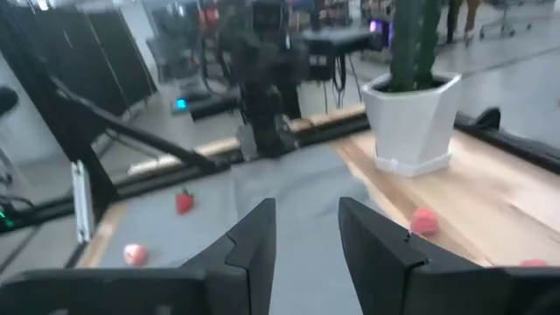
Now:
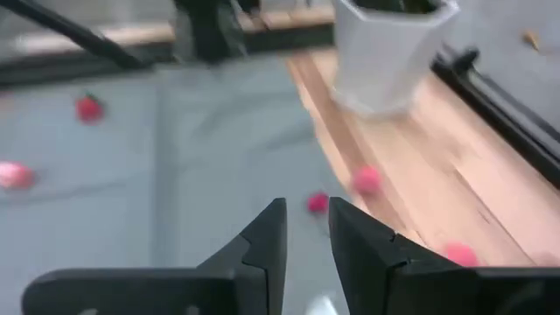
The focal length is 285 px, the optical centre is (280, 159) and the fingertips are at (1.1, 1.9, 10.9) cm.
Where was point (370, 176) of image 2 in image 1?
[426, 216]
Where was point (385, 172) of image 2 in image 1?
[440, 214]
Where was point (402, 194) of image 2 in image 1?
[461, 230]
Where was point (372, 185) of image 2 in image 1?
[430, 225]
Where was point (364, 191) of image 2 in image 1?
[425, 232]
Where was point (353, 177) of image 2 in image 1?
[411, 221]
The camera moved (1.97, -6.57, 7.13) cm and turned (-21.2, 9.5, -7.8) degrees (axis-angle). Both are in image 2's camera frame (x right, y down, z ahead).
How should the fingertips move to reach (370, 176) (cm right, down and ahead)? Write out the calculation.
Match in image 1: (426, 216)
Lens distortion: small
Without the rotation = (426, 216) rotated by (21.2, -9.5, 7.8) degrees = (367, 124)
Parallax in y = 124 − 176 = -52 px
Pixels from centre = 124 − 159 = -35 px
Depth = (focal length × move down − pixels from centre × move ahead) / parallax = (285 × (-6.57) − (-35) × 7.13) / (-52) = (-1872.45 − (-249.55)) / (-52) = -1622.9 / (-52) = 31.2 cm
Right of the camera = (x − centre x) × depth / focal length = (370 − 280) × 31.2 / 285 = 9.9 cm
Down from the camera = (y − centre y) × depth / focal length = (176 − 159) × 31.2 / 285 = 1.9 cm
From the fingertips = (right, down, depth) − fingertips = (9.9, 1.9, 31.2) − (1.1, 1.9, 10.9) = (8.8, 0.0, 20.3) cm
Between the fingers? no
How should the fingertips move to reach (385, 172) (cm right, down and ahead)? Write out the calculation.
Match in image 1: (440, 214)
Lens distortion: small
Without the rotation = (440, 214) rotated by (21.2, -9.5, 7.8) degrees = (380, 124)
Parallax in y = 124 − 172 = -48 px
Pixels from centre = 124 − 159 = -35 px
Depth = (focal length × move down − pixels from centre × move ahead) / parallax = (285 × (-6.57) − (-35) × 7.13) / (-48) = (-1872.45 − (-249.55)) / (-48) = -1622.9 / (-48) = 33.8 cm
Right of the camera = (x − centre x) × depth / focal length = (385 − 280) × 33.8 / 285 = 12.5 cm
Down from the camera = (y − centre y) × depth / focal length = (172 − 159) × 33.8 / 285 = 1.5 cm
From the fingertips = (right, down, depth) − fingertips = (12.5, 1.5, 33.8) − (1.1, 1.9, 10.9) = (11.4, -0.4, 22.9) cm
Between the fingers? no
